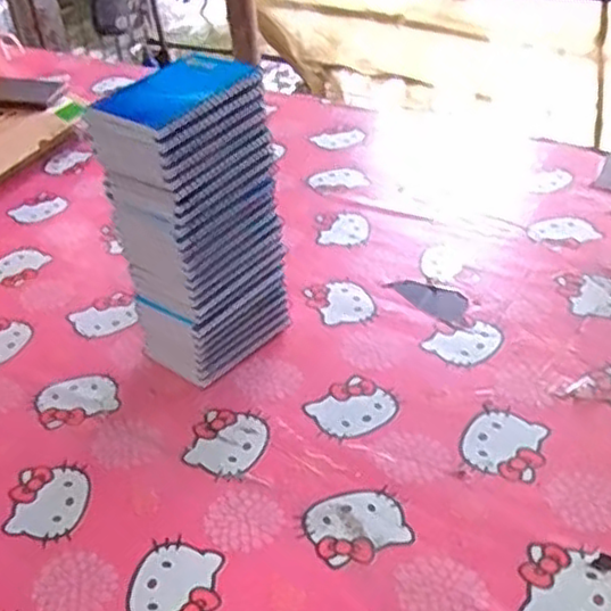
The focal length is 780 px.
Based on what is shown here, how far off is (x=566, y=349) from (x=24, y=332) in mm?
591

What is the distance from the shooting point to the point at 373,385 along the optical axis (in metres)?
0.771

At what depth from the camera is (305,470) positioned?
0.687 m

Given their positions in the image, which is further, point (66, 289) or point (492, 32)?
point (492, 32)

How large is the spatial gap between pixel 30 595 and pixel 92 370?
27.2 centimetres

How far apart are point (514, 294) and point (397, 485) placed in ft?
1.022

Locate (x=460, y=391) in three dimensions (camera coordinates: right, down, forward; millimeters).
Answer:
(150, 85, 753)

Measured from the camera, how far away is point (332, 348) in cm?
81.7

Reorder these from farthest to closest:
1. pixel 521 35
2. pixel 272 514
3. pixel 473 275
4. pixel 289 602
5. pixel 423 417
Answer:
pixel 521 35 > pixel 473 275 > pixel 423 417 > pixel 272 514 > pixel 289 602

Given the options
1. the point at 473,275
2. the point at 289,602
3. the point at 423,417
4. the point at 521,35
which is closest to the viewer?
the point at 289,602

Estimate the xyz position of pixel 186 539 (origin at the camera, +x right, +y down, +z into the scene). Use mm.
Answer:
(-99, 195, 629)

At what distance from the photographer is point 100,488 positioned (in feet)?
2.242

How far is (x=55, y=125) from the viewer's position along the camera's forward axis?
3.947ft

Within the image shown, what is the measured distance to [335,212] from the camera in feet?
3.427

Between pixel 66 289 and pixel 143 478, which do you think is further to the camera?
pixel 66 289

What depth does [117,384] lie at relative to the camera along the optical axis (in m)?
0.793

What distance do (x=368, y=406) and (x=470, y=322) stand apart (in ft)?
0.555

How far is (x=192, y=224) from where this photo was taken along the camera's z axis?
676 mm

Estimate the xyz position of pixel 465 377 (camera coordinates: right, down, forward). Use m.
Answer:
(0.159, 0.072, 0.772)

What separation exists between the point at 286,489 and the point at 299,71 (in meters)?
1.556

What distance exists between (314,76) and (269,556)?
1.644m

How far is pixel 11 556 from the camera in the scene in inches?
24.71
